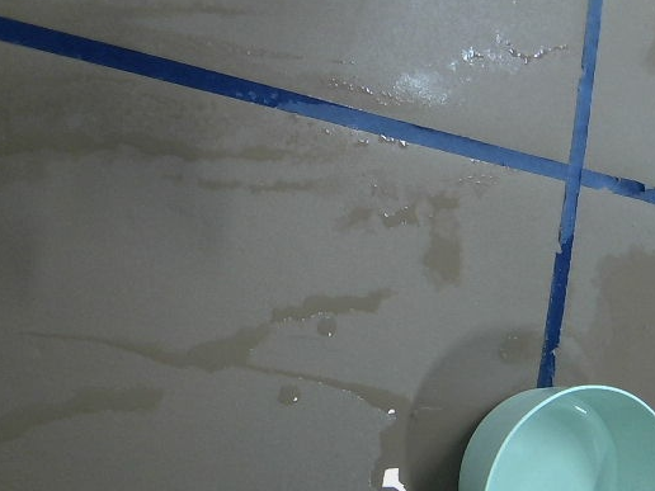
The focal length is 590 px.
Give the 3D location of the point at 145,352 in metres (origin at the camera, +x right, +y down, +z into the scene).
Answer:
(-0.082, 0.048, 0.270)

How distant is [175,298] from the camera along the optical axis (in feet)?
0.899

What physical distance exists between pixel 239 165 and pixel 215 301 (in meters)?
0.065

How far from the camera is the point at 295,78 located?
29.0 cm

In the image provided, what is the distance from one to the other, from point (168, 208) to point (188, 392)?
0.279 ft

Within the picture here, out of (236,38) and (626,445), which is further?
(626,445)

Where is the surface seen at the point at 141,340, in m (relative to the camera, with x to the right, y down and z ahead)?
(-0.083, 0.043, 0.270)

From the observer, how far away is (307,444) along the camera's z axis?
29.0 centimetres

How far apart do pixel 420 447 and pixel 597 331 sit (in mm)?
125

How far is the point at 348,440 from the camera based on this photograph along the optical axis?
0.295 meters

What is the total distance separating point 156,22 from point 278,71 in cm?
5.8

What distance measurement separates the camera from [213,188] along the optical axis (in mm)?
279

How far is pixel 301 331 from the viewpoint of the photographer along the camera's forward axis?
0.289 m

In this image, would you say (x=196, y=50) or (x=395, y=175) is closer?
(x=196, y=50)

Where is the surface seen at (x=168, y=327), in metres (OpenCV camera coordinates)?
(-0.072, 0.038, 0.273)

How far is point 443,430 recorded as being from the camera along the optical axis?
1.013 feet

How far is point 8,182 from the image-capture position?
0.256m

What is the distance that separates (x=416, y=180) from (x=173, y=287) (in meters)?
0.133

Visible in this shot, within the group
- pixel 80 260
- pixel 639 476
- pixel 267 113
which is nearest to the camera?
pixel 80 260

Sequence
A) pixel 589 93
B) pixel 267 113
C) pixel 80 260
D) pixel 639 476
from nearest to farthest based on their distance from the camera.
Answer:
pixel 80 260, pixel 267 113, pixel 639 476, pixel 589 93

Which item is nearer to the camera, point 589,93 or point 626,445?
point 626,445

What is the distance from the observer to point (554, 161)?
0.329 metres

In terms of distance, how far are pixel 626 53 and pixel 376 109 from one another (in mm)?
165
